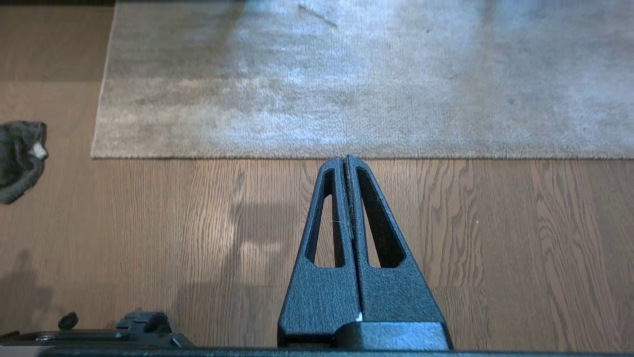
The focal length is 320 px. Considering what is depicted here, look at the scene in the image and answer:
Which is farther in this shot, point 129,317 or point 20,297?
point 20,297

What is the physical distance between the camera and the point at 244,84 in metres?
0.74

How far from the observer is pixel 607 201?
681mm

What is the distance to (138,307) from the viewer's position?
2.096ft

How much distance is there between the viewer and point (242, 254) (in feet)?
2.17

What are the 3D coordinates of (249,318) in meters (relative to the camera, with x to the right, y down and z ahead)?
(-0.136, 0.272, 0.632)

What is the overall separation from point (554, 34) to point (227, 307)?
38.24 inches

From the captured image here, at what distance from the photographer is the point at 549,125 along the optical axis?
2.323ft

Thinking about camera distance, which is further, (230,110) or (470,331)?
(230,110)

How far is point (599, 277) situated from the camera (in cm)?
64.7

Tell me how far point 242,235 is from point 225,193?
3.97 inches

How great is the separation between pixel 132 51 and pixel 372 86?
577mm

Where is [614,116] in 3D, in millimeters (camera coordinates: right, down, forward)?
(671, -149, 715)

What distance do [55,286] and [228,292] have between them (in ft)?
1.18

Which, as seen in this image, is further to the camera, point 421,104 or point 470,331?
point 421,104

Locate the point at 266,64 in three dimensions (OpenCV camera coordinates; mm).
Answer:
(-121, -276, 746)

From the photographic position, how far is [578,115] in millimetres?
714

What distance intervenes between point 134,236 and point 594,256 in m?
0.96

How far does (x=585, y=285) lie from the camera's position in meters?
0.64

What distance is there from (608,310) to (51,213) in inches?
46.28

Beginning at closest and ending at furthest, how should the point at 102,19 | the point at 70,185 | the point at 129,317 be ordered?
1. the point at 129,317
2. the point at 70,185
3. the point at 102,19

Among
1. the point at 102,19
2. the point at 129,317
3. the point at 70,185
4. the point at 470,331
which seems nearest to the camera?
the point at 129,317

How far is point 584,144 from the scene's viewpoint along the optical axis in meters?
0.70
